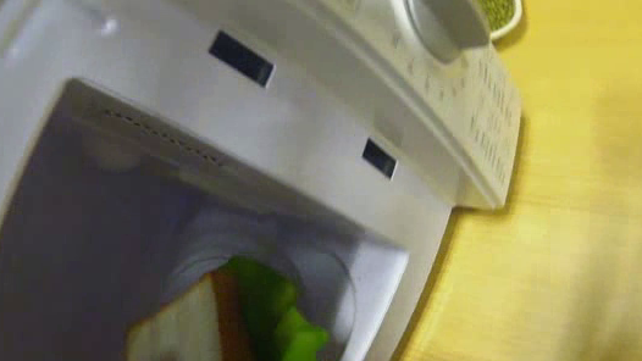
Report the depth value at the spot at (242,179). Round it. Don't use digits.
Thirteen centimetres.
Of the spot at (316,188) and the spot at (325,20), which sits deeper in the scene?
The spot at (316,188).
Which is nearer to the camera, would you say: the spot at (258,28) or the spot at (335,351)?
The spot at (258,28).
I'd like the distance from the camera to the spot at (140,114). Round it. Don't use digits.
Nine centimetres.
Where along the depth axis is the spot at (433,340), counting from the camera? Round it. Don't use digits.
Twenty-one centimetres.
